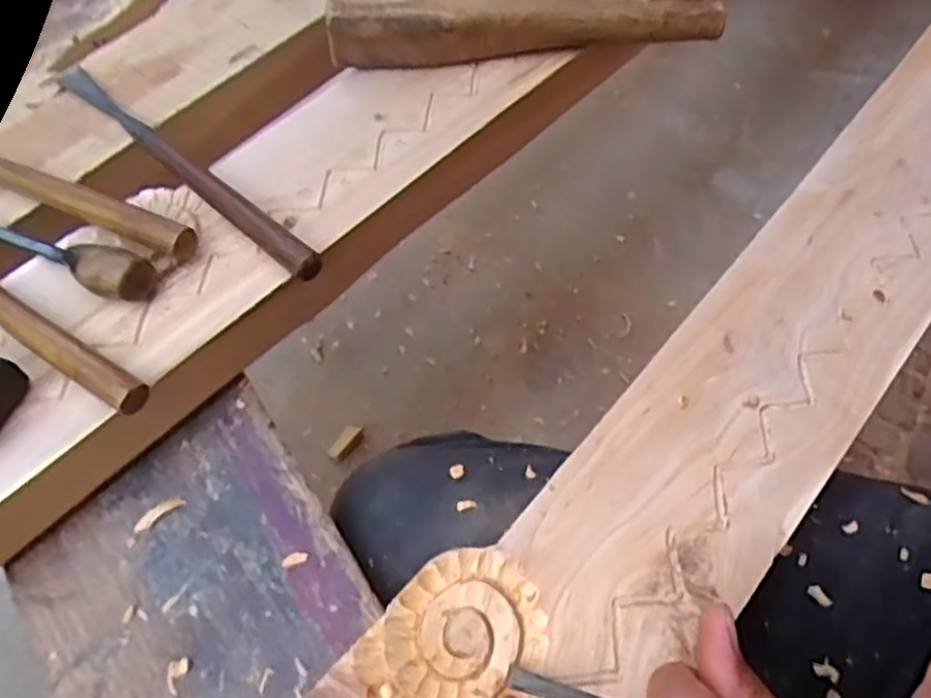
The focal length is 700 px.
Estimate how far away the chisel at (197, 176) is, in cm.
44.1
